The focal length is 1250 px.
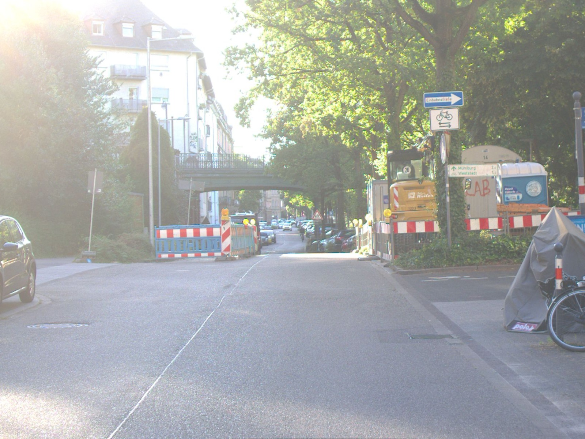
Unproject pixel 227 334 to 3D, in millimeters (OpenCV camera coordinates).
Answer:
(-754, 1329, 14605)

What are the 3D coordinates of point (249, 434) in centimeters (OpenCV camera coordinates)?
(-29, 141, 831)

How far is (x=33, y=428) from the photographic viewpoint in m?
8.64

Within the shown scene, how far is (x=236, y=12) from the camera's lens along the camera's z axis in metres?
39.4

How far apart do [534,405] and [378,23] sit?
32.4 metres

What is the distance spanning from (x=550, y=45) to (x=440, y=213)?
45.8 feet

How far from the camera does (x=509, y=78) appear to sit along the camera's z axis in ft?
139

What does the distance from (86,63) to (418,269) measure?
24.9 metres

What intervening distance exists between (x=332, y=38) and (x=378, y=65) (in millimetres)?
3172

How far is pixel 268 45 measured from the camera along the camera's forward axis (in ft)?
136

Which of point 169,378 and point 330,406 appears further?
point 169,378

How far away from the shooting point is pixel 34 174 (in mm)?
41954

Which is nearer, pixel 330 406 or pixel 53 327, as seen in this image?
pixel 330 406

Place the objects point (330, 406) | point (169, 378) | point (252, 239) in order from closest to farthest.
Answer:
1. point (330, 406)
2. point (169, 378)
3. point (252, 239)

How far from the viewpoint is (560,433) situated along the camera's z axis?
27.4 ft

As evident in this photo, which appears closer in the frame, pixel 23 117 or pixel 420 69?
pixel 420 69

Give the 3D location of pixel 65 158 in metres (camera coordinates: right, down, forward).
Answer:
(-7.96, -2.11, 44.04)

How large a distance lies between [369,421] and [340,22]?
3139 cm

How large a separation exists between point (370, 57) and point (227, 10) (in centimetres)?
483

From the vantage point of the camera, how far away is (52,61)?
4272 cm

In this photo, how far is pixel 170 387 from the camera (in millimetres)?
10345

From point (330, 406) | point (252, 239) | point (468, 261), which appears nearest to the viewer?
point (330, 406)

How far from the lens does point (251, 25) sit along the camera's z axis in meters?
39.4
